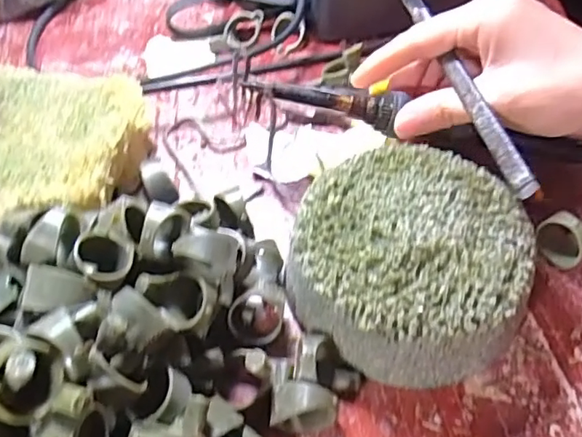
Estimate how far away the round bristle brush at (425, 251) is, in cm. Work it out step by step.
Opposite edges: (286, 267), (536, 267)
Real size across the view: about 11.5 cm
Size in the image = 536 - 286 = 250 px
Focal length: about 560 px
Distance = focal length * real size / size in the image = 560 * 11.5 / 250 = 25.8 cm
